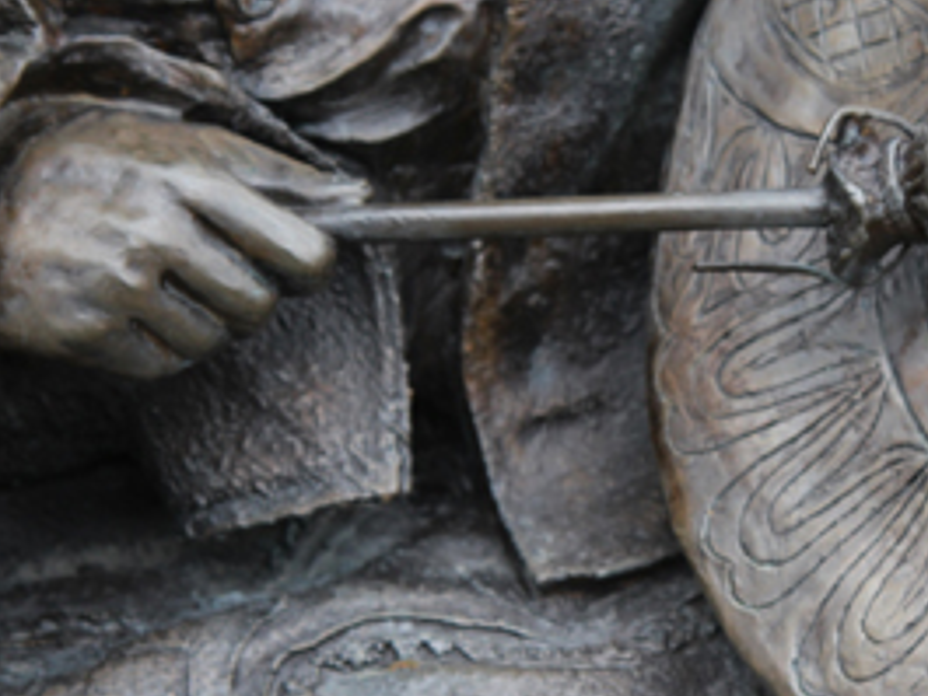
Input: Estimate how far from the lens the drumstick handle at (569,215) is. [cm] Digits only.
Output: 109.5
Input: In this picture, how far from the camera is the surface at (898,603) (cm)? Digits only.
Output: 108.1
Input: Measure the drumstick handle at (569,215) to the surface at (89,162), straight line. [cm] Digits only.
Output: 15.4
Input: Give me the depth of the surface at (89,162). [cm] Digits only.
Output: 109.6
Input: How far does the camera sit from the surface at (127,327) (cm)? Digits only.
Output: 109.3
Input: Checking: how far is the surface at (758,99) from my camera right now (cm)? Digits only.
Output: 117.2
